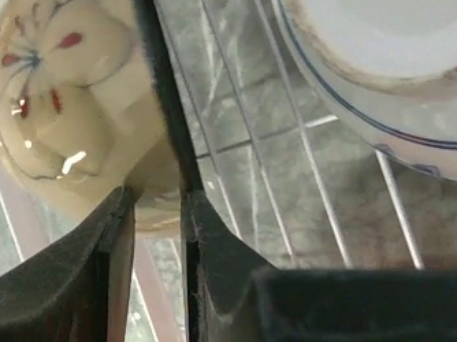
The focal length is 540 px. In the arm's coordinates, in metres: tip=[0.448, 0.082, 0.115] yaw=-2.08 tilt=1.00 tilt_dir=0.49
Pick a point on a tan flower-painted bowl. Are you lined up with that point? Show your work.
Tan flower-painted bowl: pixel (73, 116)
Spot straight below the gripper: (386, 113)
Offset right in the picture ≈ -0.010 m
Offset up in the picture ≈ 0.026 m
Picture right, in the arm's axes = (cos(yaw), sin(yaw)) = (cos(-2.08), sin(-2.08)) = (-0.487, -0.873)
Picture up, in the arm's axes = (-sin(yaw), cos(yaw)) = (0.873, -0.487)
Move = offset right · picture right + offset up · picture up = -0.010 · (-0.487, -0.873) + 0.026 · (0.873, -0.487) = (0.028, -0.004) m
Goal = tip + move = (0.448, 0.082) + (0.028, -0.004) = (0.476, 0.078) m
Length of the move = √(0.028² + (-0.004)²) = 0.028 m
Lined up (within 0.02 m)? 0.028 ≥ 0.02, so no
